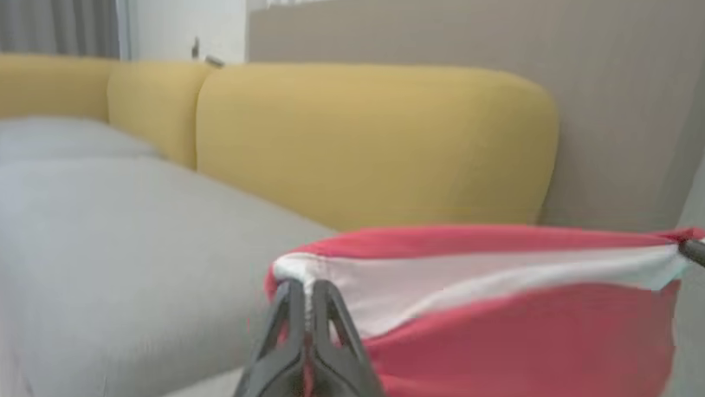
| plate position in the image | not in frame |
